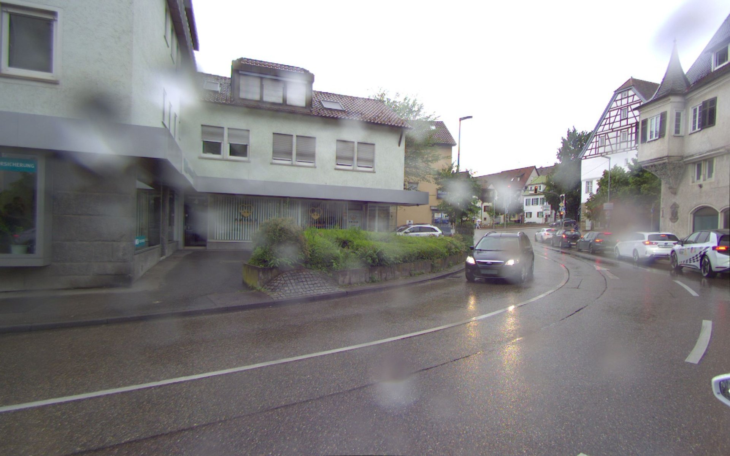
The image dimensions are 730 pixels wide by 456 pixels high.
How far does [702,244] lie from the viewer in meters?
12.3

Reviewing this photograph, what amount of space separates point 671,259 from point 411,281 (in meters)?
10.9

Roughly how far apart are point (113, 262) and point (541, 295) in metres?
10.0

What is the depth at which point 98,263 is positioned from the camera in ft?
27.9

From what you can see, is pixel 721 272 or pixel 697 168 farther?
pixel 697 168

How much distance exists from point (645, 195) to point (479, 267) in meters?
30.3

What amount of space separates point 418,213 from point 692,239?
22.2 metres

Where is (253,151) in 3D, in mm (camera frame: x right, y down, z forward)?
(-5567, -3703, 18253)

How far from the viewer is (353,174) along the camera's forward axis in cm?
2004

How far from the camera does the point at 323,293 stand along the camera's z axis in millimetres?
9159

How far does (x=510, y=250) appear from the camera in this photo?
11.7 metres

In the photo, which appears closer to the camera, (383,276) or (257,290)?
(257,290)

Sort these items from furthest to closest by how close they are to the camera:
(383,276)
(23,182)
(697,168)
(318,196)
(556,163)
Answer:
(556,163) > (697,168) > (318,196) > (23,182) > (383,276)

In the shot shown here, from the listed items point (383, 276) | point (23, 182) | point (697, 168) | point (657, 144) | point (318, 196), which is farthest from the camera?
point (657, 144)

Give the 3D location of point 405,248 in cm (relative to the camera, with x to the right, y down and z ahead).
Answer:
(127, 57, 1263)

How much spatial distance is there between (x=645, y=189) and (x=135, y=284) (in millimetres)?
38582

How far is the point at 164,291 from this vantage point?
834 centimetres

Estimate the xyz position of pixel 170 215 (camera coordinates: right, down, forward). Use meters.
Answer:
(-9.00, -0.66, 17.06)

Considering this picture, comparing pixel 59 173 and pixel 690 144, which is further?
pixel 690 144

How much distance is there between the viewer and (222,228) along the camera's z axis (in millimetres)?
18032

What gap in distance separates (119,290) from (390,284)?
21.9 feet

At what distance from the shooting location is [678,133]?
883 inches

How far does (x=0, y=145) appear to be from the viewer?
7.59 m
